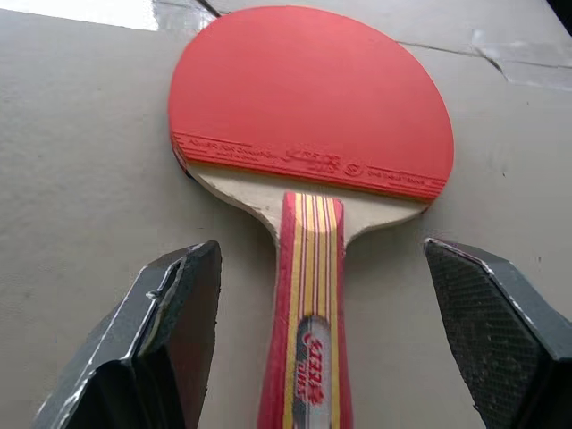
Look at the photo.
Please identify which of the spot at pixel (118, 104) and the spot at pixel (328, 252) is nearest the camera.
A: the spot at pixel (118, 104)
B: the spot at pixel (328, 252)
B: the spot at pixel (328, 252)
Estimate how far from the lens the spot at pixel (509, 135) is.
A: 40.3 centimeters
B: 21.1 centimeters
B: 21.1 centimeters
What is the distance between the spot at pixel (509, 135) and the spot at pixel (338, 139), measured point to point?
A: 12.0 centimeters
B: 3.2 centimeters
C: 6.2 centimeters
A: 12.0 centimeters
